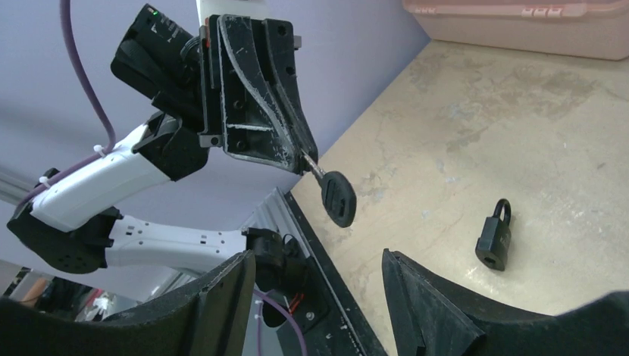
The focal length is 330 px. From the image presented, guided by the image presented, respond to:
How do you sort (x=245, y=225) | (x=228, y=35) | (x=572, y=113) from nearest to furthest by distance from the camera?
(x=228, y=35), (x=572, y=113), (x=245, y=225)

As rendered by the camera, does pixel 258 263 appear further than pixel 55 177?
Yes

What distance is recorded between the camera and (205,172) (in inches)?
30.61

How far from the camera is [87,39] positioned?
0.570 meters

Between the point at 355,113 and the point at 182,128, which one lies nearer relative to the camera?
the point at 182,128

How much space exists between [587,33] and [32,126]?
0.904m

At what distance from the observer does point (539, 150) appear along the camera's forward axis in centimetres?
45.7

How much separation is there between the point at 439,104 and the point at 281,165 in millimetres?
521

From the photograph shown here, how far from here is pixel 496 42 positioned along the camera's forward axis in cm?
59.3

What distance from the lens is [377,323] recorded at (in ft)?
1.589

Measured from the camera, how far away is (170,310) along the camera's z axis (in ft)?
0.216

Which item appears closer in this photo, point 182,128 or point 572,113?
point 182,128

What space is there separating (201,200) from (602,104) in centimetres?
78.1

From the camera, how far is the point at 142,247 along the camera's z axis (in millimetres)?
478

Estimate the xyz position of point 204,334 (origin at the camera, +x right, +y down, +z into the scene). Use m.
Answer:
(-0.025, 0.036, 0.075)

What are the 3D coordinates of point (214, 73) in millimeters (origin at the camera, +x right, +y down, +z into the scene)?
(-71, -75, 239)

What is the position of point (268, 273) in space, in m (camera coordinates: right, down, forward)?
(-0.075, 0.155, 0.535)

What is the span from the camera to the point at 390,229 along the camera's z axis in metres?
0.559

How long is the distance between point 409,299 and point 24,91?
0.738 meters

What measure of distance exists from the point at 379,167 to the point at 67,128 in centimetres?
60.0

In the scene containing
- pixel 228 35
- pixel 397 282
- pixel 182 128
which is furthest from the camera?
pixel 182 128

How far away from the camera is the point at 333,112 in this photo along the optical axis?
31.45 inches

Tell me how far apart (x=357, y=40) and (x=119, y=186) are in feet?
1.869
